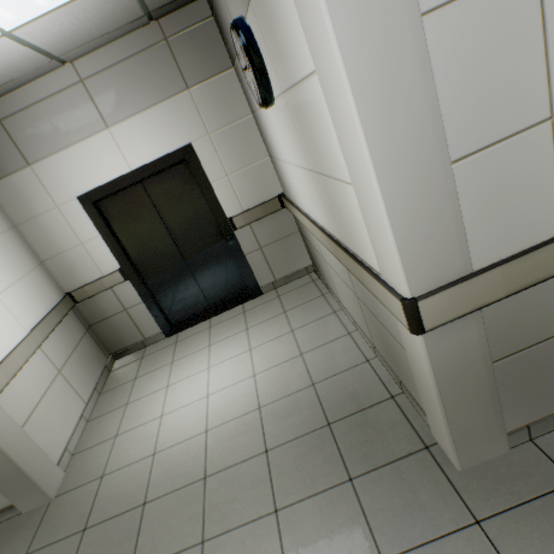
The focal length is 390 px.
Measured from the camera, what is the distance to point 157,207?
16.1 ft

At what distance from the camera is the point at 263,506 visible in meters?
2.34

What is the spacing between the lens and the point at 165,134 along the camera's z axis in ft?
14.9

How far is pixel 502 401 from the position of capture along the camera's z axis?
1973 mm

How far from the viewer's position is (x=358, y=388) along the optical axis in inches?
117

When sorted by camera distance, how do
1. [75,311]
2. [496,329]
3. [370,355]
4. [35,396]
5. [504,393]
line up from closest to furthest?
[496,329] → [504,393] → [370,355] → [35,396] → [75,311]

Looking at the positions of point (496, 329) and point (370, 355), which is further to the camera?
point (370, 355)

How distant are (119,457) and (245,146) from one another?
361 cm

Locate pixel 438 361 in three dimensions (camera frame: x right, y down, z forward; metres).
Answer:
(0.76, 0.40, 1.79)

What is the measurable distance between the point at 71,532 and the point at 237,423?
147 centimetres

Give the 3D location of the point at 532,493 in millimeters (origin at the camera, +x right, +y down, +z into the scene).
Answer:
(1255, 1066, 1835)

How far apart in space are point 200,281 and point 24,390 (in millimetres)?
2427

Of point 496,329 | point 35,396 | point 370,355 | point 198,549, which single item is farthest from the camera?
point 35,396

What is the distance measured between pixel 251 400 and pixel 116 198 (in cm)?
306

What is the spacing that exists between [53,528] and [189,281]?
10.2 ft

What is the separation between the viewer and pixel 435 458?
2195mm

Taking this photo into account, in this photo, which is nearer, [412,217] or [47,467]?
[412,217]

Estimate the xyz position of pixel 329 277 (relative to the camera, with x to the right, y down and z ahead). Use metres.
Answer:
(0.56, 0.02, 4.15)

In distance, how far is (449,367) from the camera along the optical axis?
5.95 ft

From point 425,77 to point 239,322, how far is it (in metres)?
3.85

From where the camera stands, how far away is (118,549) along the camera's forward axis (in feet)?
8.10

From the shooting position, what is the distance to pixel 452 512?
6.21 feet

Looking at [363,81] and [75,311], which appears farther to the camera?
[75,311]
